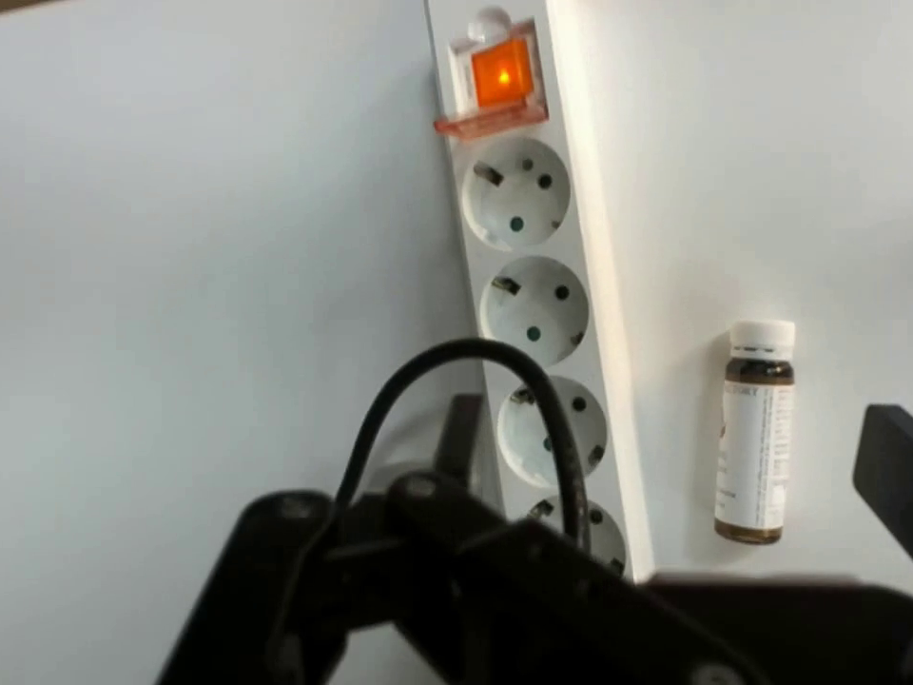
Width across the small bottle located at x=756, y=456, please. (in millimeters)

roughly 25 mm

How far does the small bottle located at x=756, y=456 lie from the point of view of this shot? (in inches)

Estimated at 9.7 in.

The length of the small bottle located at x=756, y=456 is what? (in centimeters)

Somewhere around 7.9 cm.

